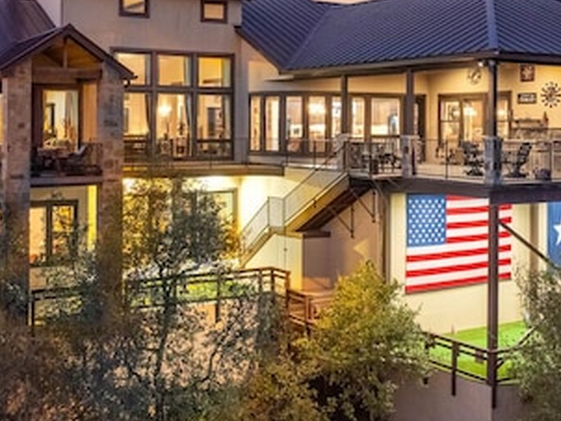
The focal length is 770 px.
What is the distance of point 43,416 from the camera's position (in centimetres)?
1115

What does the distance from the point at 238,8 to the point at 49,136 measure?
7577mm

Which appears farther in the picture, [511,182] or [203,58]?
[203,58]

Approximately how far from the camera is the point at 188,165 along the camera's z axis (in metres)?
23.3

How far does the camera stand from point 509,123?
2222 cm

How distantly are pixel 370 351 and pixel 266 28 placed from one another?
12.2 metres

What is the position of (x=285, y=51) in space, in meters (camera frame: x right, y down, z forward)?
(0.15, -5.12, 24.41)

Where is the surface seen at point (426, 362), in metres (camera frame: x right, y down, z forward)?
(3.26, 3.38, 18.08)

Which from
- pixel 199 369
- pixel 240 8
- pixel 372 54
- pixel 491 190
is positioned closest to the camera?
pixel 199 369

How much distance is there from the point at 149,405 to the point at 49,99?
11.3 m

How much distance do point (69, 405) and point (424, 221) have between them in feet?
39.5

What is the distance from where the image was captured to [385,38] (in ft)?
71.6

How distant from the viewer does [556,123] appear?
21472 millimetres

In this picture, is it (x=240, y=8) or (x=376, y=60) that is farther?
(x=240, y=8)

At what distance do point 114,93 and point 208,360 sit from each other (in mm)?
7843

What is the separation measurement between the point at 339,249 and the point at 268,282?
222 centimetres

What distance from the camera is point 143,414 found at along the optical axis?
12.8 metres

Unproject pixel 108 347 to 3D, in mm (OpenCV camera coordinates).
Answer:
(-2811, 2219, 12867)

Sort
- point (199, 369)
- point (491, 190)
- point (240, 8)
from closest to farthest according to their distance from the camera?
1. point (199, 369)
2. point (491, 190)
3. point (240, 8)

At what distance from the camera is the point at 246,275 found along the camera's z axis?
59.0 ft

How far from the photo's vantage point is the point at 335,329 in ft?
58.7

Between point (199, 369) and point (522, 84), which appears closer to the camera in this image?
point (199, 369)

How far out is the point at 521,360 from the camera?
55.7 feet
